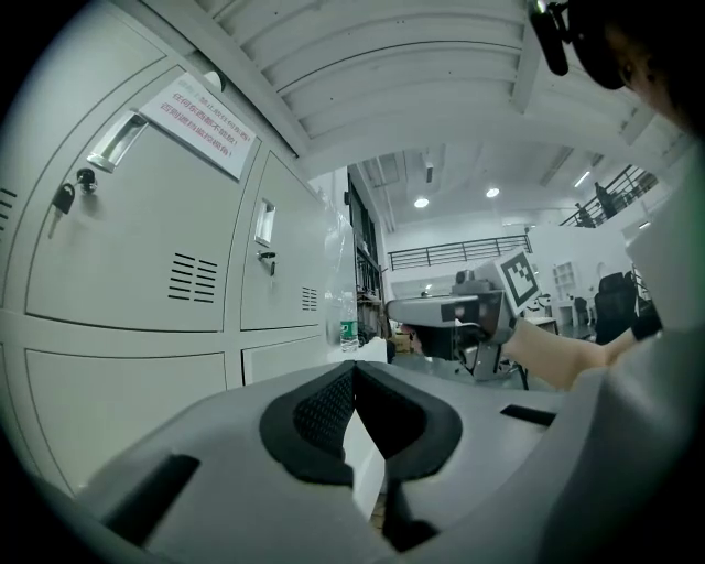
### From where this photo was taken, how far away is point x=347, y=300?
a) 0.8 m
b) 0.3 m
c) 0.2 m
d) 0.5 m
a

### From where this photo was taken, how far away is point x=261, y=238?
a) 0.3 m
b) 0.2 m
a

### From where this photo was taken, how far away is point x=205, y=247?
0.2 m

